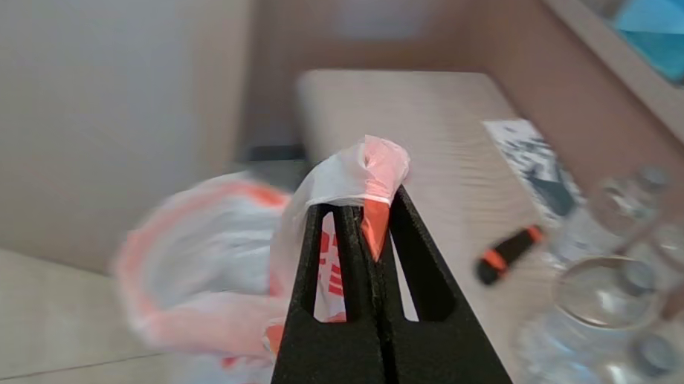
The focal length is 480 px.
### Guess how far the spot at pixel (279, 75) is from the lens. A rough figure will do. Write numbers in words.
one hundred eight centimetres

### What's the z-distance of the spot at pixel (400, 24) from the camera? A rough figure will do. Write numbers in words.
ninety-four centimetres

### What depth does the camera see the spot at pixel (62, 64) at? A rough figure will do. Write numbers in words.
sixty-two centimetres

